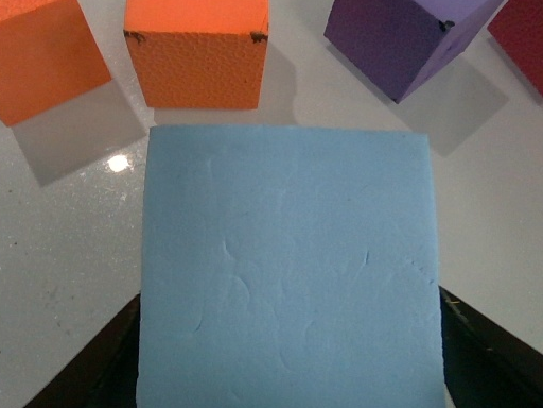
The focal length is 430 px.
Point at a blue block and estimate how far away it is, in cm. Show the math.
Location: (292, 330)
Edge pixels: (142, 286), (437, 286)
Span in pixels = 437 - 142 = 295 px
Real span ≈ 5.3 cm
Distance = focal length · real span / span in pixels = 430 · 5.3 / 295 = 7.7 cm
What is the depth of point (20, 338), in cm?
18.2
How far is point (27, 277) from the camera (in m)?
0.191
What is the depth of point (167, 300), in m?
0.074
